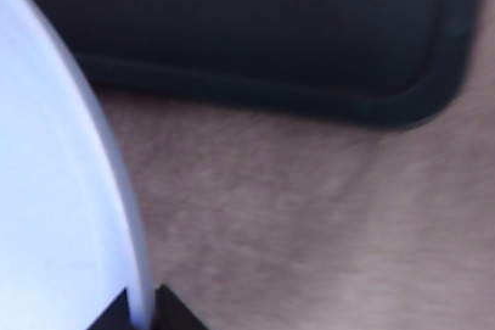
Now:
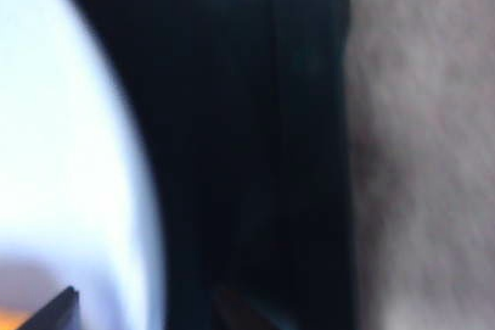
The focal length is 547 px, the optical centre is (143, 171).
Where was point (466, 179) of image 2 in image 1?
out of view
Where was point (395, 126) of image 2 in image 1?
out of view
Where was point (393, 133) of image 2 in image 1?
out of view
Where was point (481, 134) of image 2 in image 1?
out of view
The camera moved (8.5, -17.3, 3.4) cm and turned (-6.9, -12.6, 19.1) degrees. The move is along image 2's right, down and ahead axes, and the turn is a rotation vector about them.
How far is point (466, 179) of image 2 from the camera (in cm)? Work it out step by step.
Same point in image 1: out of view, so can't triangulate
Depth by eye ≈ 11.0 cm
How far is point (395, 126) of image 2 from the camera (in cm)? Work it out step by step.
Same point in image 1: out of view, so can't triangulate
Depth by eye ≈ 11.5 cm
